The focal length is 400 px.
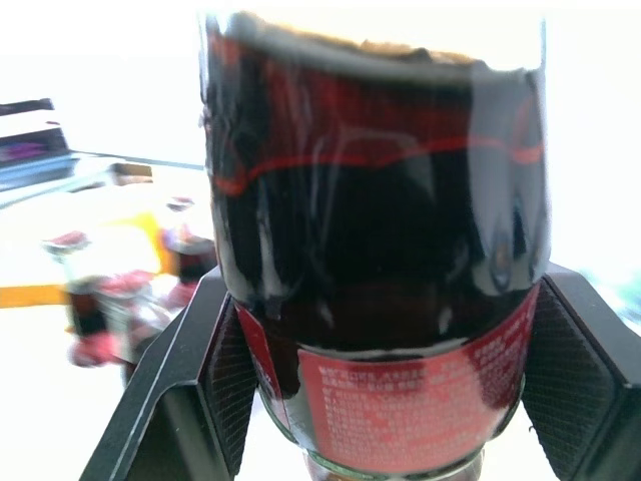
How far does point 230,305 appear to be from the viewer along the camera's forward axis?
6.9 centimetres

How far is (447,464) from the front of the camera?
63 millimetres

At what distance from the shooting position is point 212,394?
0.198 feet

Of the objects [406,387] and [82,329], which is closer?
[406,387]

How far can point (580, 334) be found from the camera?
61 millimetres

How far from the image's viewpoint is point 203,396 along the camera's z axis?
0.193ft

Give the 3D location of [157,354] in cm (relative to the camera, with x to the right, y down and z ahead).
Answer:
(-2.4, 1.8, 6.1)

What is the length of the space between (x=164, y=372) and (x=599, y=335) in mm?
66

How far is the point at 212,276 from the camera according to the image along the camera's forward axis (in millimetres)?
77

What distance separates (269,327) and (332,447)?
0.073 ft

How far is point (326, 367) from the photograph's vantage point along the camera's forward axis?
5.5 centimetres

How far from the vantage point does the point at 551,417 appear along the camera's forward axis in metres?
0.066

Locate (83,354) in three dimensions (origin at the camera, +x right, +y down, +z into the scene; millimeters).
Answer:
(-175, 87, 295)

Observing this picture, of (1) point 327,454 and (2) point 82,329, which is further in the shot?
(2) point 82,329

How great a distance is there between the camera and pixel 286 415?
2.53 inches

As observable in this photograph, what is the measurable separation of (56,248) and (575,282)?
309 mm

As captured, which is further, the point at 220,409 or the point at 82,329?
the point at 82,329

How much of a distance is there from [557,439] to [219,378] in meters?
0.056

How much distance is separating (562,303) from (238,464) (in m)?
0.062

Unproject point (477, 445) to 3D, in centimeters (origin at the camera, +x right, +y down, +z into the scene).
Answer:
(2.7, 3.4, 6.5)
